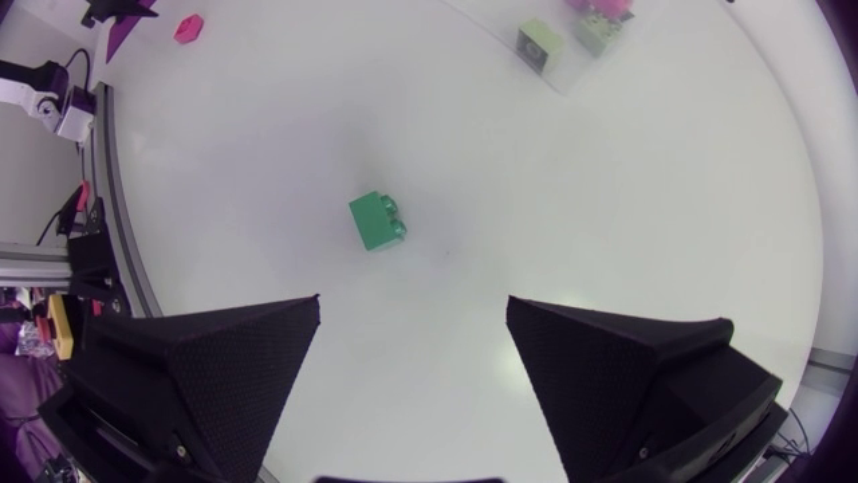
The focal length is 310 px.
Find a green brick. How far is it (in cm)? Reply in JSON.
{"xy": [376, 219], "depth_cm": 17.8}
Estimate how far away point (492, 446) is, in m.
0.183
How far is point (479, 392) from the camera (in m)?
0.189
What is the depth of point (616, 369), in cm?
4.7
